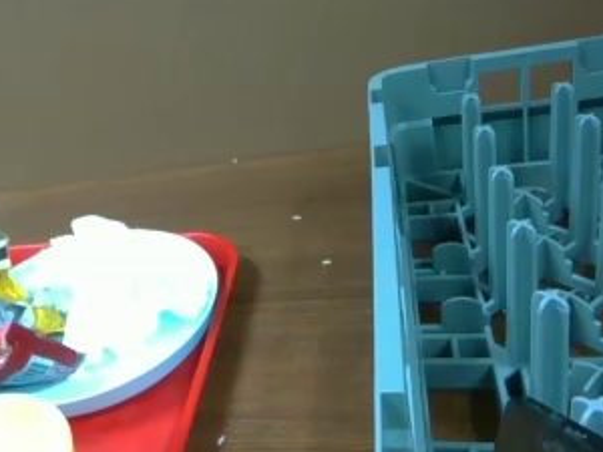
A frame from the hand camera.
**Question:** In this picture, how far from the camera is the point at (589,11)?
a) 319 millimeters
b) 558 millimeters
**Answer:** b

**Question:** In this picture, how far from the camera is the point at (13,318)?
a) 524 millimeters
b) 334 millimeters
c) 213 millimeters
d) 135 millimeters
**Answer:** b

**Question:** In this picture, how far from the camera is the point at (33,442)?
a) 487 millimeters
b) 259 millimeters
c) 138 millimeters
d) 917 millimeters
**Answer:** b

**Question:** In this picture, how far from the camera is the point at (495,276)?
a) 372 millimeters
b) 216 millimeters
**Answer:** a

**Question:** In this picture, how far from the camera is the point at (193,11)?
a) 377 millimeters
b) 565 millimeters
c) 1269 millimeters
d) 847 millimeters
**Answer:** b

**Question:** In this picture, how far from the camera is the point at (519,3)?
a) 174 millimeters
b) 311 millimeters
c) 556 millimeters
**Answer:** c

